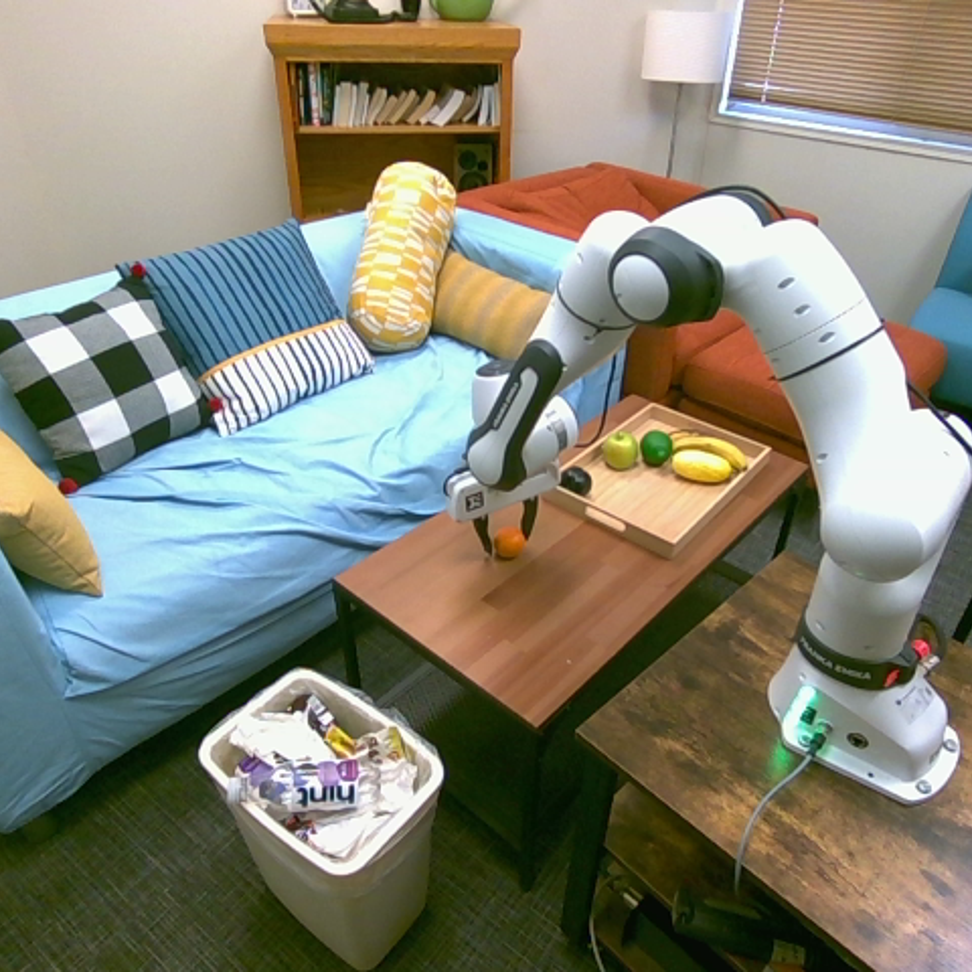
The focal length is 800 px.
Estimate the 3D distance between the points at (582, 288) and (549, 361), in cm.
9.7
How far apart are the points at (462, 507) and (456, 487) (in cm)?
3.8
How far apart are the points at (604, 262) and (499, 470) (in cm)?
32.3
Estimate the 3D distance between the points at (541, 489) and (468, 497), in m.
0.137
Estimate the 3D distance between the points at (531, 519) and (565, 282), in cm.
49.6
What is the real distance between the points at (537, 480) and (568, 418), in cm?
19.5
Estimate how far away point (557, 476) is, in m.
1.342
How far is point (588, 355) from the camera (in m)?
0.992
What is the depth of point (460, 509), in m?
1.281
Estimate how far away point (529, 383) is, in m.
1.021
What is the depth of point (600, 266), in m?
0.921
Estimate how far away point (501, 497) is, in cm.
130.9
